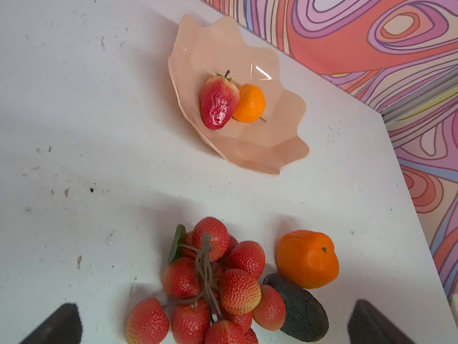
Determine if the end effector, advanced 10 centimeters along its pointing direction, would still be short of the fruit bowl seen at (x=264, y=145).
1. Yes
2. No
1
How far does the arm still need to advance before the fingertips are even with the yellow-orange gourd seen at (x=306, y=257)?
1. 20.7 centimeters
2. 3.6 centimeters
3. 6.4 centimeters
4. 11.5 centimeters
1
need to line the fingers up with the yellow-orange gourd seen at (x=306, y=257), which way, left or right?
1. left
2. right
2
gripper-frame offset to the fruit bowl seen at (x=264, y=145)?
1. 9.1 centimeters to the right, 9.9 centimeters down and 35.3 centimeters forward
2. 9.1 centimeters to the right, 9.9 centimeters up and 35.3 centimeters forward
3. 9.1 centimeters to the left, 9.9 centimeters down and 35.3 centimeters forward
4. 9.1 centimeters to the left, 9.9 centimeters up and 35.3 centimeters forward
1
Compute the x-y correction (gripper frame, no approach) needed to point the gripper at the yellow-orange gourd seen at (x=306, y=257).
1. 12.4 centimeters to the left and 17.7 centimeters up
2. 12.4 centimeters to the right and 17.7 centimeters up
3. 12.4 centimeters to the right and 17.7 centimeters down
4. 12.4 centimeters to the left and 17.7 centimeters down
3
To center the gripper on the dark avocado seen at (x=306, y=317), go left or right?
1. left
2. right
2
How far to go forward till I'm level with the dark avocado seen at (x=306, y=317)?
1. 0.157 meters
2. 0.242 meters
1
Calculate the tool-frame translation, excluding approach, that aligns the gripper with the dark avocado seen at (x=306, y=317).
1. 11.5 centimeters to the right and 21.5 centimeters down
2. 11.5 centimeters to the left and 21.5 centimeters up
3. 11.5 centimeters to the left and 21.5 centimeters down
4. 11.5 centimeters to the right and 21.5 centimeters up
1
